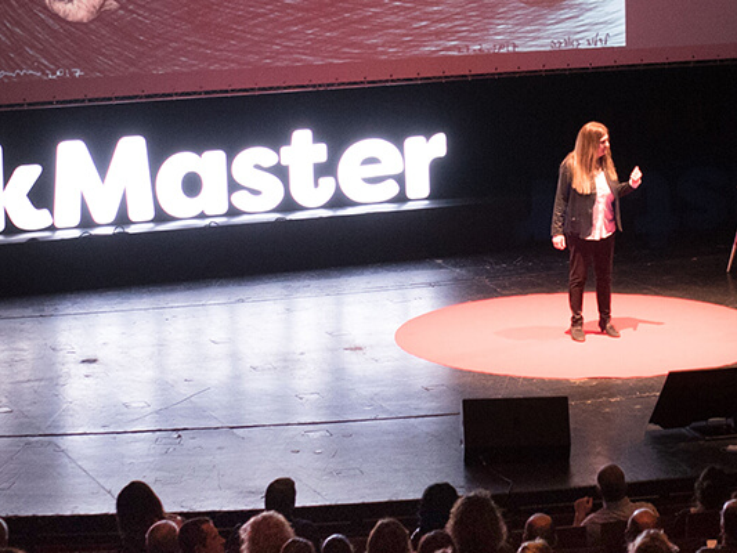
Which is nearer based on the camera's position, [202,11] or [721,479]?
[721,479]

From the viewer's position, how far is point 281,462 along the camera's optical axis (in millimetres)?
7721

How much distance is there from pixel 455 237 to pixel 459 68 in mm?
1229

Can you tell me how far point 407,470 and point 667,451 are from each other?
1.09 metres

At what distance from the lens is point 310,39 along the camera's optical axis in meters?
13.2

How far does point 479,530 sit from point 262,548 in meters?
0.55

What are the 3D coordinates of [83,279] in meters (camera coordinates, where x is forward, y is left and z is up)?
(12.75, 1.88, -0.02)

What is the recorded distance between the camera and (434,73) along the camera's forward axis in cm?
1356

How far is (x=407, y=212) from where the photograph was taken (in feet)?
44.8

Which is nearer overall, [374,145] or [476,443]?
[476,443]

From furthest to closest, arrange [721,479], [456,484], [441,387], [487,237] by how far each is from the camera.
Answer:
[487,237]
[441,387]
[456,484]
[721,479]

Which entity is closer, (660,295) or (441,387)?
(441,387)

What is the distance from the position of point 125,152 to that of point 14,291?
1.23 metres

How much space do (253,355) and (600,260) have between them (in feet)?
6.33

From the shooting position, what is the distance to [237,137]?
44.2 ft

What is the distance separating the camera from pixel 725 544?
4.98 meters

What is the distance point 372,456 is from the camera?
775 cm

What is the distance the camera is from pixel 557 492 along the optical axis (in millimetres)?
7170

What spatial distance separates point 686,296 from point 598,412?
11.6 ft

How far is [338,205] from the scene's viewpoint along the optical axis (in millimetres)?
13848

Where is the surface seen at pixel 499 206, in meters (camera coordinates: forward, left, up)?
(13.97, -0.97, 0.52)

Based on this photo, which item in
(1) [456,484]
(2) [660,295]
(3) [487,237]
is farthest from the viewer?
(3) [487,237]

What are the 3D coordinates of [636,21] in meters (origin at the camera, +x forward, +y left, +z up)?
(13.96, -1.99, 1.89)
